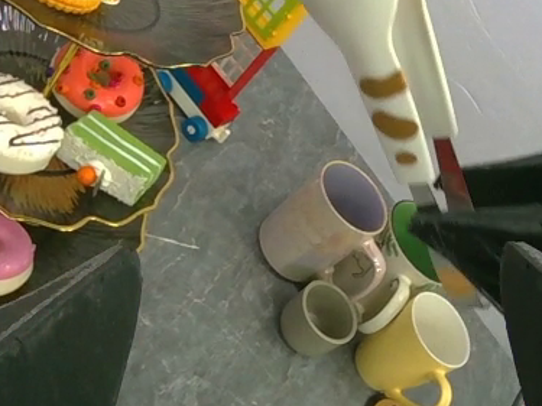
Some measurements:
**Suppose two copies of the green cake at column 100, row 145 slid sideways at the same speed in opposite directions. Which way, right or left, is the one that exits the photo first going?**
left

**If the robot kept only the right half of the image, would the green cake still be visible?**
no

